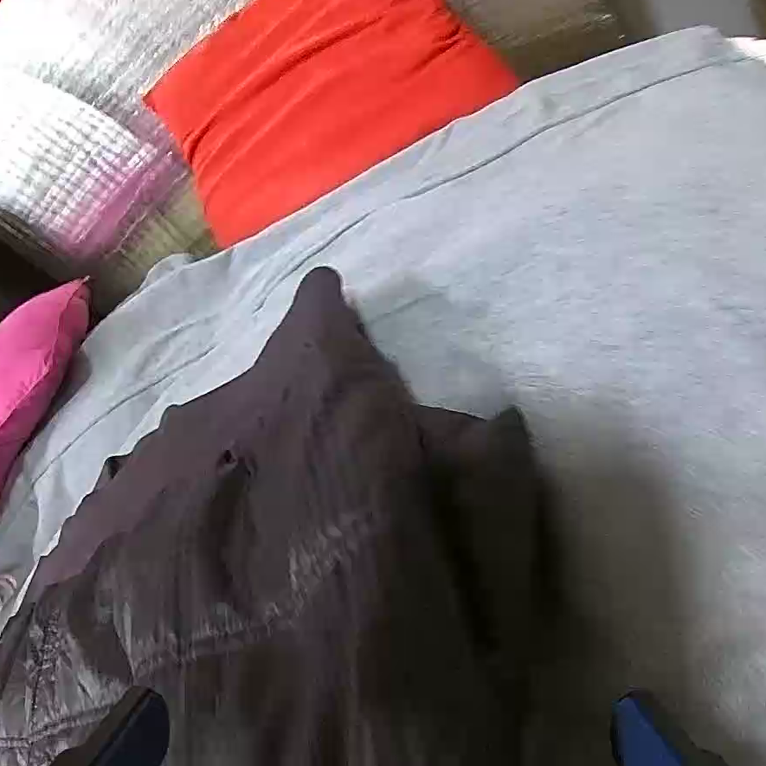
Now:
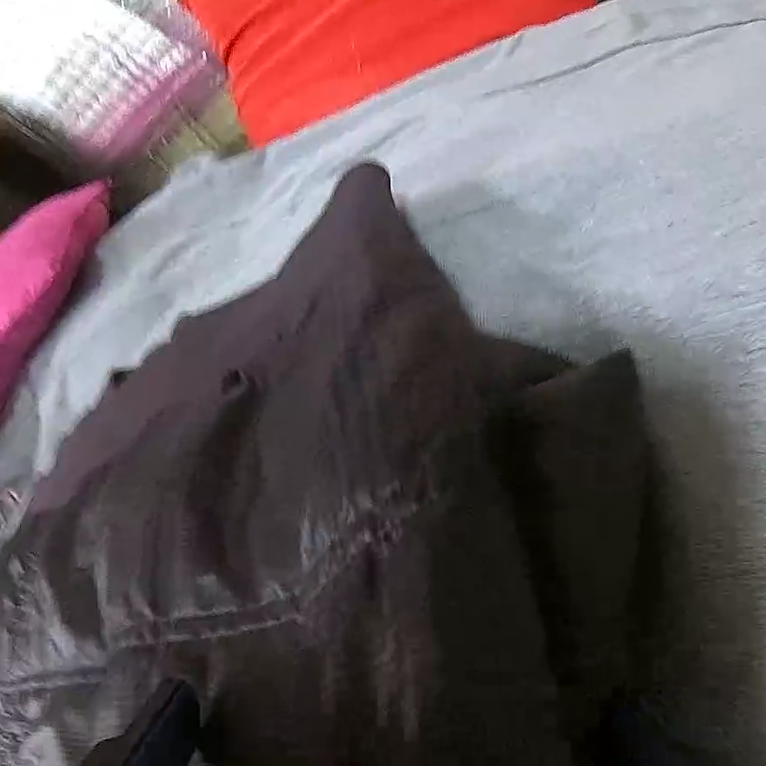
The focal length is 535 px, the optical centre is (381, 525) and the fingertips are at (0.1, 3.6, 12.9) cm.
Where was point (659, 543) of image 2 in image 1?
[560, 543]
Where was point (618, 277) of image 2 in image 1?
[520, 348]
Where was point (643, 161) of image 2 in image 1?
[547, 240]
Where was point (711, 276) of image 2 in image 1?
[593, 336]
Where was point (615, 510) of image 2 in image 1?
[520, 523]
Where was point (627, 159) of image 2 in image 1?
[535, 241]
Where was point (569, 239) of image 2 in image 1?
[486, 321]
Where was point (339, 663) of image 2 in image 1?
[322, 656]
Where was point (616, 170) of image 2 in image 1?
[525, 252]
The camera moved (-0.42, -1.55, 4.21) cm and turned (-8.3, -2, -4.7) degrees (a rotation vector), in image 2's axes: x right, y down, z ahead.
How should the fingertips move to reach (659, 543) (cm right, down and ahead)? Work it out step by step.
In image 1: (560, 543)
Lens distortion: too large to triangulate
Depth: about 11.1 cm
Right of the camera: about 6.4 cm
Down from the camera: about 0.4 cm
Offset = (right, down, depth) - fingertips = (6.4, 0.4, 11.1) - (0.1, 3.6, 12.9) = (6.3, -3.2, -1.8) cm
Is that point where the fingertips would close? no
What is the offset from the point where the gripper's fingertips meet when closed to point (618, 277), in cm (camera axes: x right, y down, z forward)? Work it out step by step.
In image 1: (520, 348)
Lens distortion: too large to triangulate
Depth: about 13.8 cm
Right of the camera: about 7.2 cm
Down from the camera: about -7.5 cm
Offset = (right, down, depth) - fingertips = (7.2, -7.5, 13.8) - (0.1, 3.6, 12.9) = (7.1, -11.1, 0.9) cm
Is that point where the fingertips would close? no
